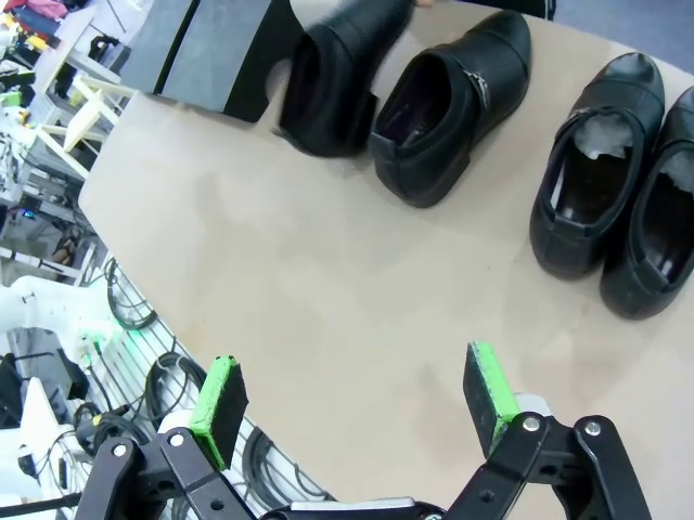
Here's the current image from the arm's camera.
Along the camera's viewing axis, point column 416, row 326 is 366 millimeters out.
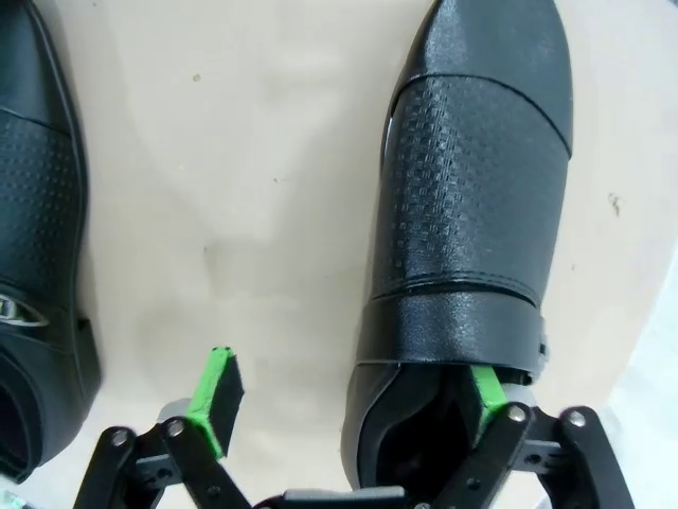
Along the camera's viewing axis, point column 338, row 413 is 242 millimeters out.
